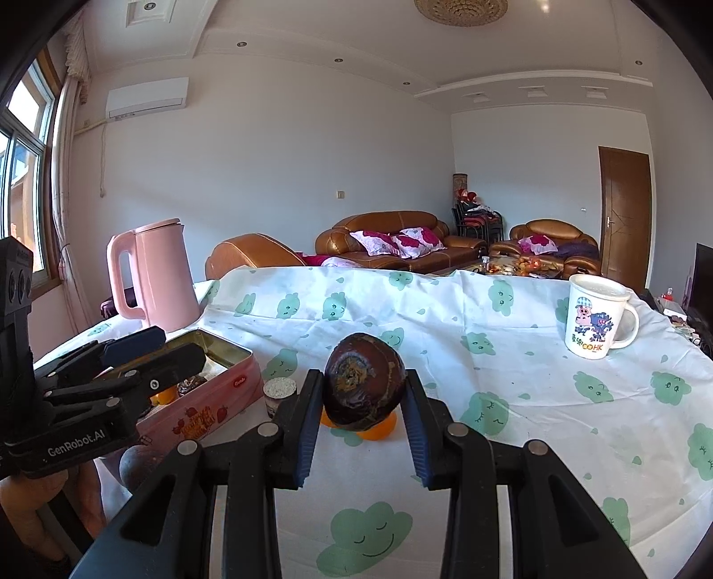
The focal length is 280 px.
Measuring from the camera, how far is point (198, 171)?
6.329 feet

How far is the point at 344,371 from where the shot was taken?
110 millimetres

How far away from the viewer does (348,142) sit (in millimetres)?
2842

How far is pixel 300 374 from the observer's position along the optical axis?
30.7 centimetres

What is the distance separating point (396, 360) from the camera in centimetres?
10.9

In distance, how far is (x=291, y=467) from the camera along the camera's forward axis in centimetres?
6.5

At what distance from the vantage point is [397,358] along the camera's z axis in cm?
11.0

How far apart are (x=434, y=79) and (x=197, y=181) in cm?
332.4

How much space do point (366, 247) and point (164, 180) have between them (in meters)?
2.031

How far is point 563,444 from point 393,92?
14.086ft

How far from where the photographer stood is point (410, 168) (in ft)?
11.639

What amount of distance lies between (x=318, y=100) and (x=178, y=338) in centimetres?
322.4

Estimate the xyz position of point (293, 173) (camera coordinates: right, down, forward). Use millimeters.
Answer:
(-685, -1377, 2537)

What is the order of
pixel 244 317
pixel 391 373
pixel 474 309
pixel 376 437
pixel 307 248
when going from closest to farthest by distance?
pixel 391 373 < pixel 376 437 < pixel 474 309 < pixel 244 317 < pixel 307 248

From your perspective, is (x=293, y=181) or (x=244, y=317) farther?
(x=293, y=181)

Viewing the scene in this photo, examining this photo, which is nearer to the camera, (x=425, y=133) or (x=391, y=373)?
(x=391, y=373)

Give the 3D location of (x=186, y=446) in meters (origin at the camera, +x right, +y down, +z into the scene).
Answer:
(-0.052, 0.042, 0.062)

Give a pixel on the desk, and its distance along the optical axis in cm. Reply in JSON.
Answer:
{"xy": [535, 414], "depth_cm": 20.4}

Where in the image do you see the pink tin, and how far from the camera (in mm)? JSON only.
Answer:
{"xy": [209, 403], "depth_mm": 211}
